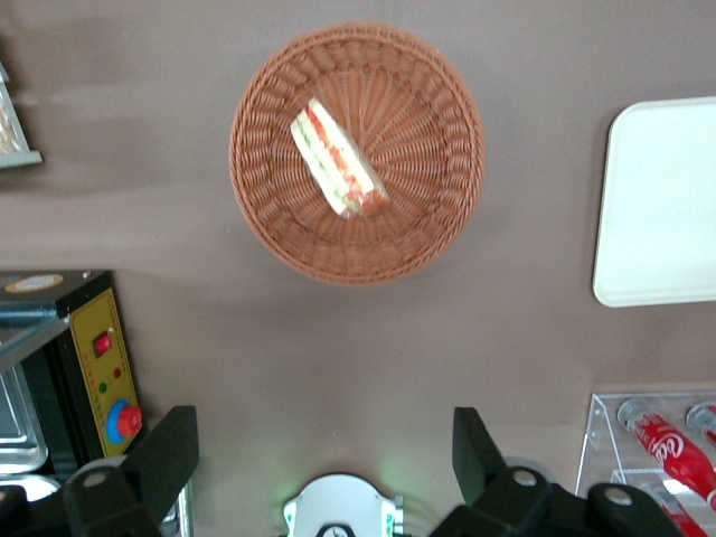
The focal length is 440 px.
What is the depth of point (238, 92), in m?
0.522
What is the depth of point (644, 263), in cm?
59.0
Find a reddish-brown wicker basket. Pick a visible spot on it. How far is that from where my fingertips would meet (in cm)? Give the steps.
Where the fingertips would meet: at (328, 413), depth ≈ 16.3 cm
Reddish-brown wicker basket: at (404, 103), depth ≈ 51.3 cm
Forward = object depth - fingertip depth = 51.3 - 16.3 = 35.0 cm
Right of the fingertips ≈ 6.3 cm
Down from the fingertips ≈ -25.5 cm
Straight-line distance = √(forward² + right² + down²) = √(35.0² + 6.3² + (-25.5)²) = 43.8 cm
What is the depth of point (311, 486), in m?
0.687
